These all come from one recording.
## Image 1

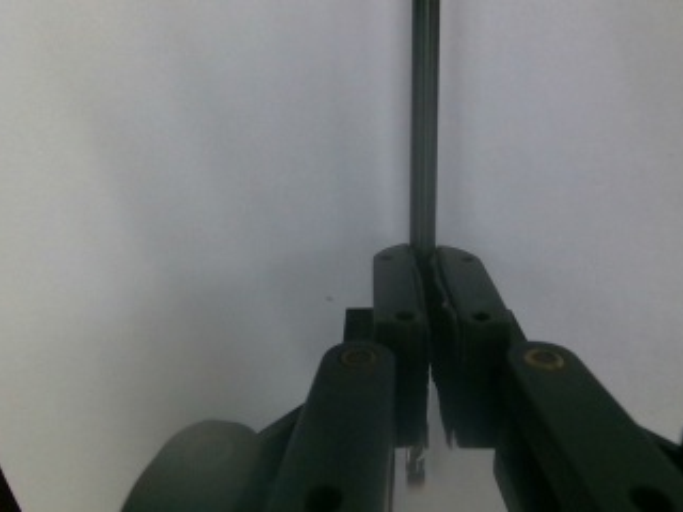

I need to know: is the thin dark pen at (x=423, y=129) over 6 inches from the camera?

no

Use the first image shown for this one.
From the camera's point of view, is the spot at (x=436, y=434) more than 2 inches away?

yes

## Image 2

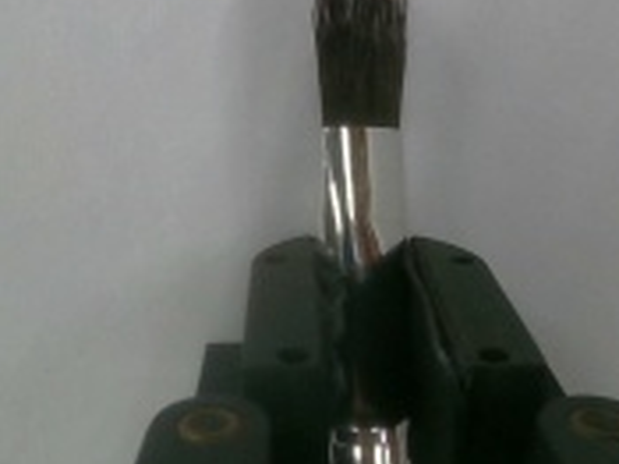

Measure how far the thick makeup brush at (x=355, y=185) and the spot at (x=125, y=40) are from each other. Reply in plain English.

The thick makeup brush at (x=355, y=185) and the spot at (x=125, y=40) sit about 1.6 inches from each other.

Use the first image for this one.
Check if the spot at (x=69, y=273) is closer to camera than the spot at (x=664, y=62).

no

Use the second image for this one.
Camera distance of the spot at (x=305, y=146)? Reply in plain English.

The spot at (x=305, y=146) lies at roughly 4.3 inches from the camera.

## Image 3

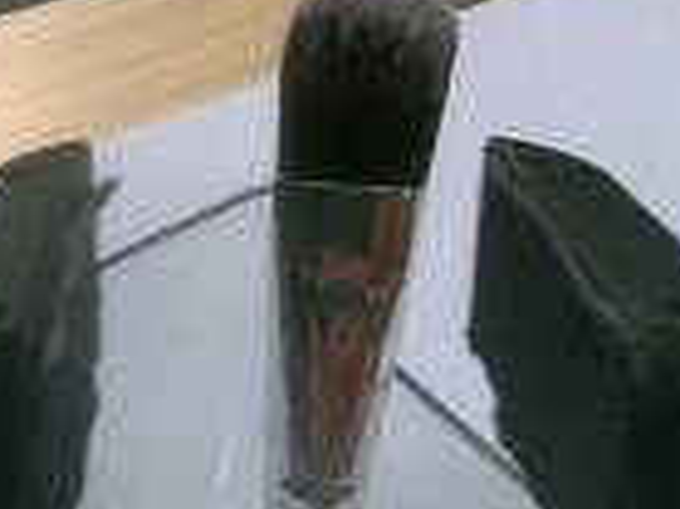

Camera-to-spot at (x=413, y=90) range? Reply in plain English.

The spot at (x=413, y=90) is at a depth of 4.0 inches.

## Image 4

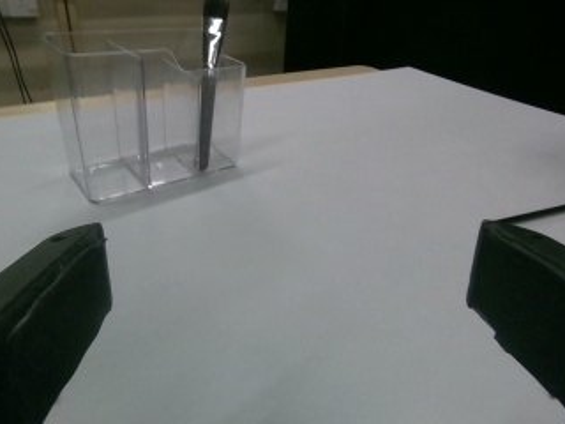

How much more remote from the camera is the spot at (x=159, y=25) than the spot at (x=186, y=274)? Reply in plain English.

Along the viewing axis, the spot at (x=159, y=25) lies beyond the spot at (x=186, y=274) by 48.8 inches.

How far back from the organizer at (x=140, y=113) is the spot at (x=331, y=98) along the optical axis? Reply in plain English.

The offset in depth of the spot at (x=331, y=98) relative to the organizer at (x=140, y=113) is 10.9 inches.

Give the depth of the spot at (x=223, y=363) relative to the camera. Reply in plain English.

In this image, the depth of the spot at (x=223, y=363) is roughly 6.9 inches.

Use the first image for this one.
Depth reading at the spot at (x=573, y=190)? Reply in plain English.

The distance between the lens and the spot at (x=573, y=190) is 4.3 inches.

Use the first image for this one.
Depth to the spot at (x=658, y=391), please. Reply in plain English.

The range from the camera to the spot at (x=658, y=391) is 4.4 inches.

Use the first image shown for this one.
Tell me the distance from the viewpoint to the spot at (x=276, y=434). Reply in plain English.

The spot at (x=276, y=434) has a depth from the camera of 2.5 inches.

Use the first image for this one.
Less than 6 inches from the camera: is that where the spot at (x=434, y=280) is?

yes

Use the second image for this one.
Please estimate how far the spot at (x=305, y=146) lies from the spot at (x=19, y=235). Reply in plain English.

A string stretched from the spot at (x=305, y=146) to the spot at (x=19, y=235) would measure 1.7 inches.

